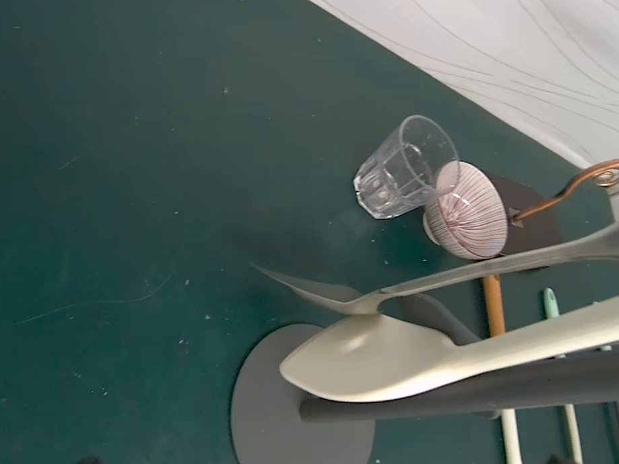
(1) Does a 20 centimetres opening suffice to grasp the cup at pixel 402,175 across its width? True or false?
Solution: true
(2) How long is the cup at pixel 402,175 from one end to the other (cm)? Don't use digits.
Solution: eleven centimetres
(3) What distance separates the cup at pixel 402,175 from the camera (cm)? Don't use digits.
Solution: forty-five centimetres
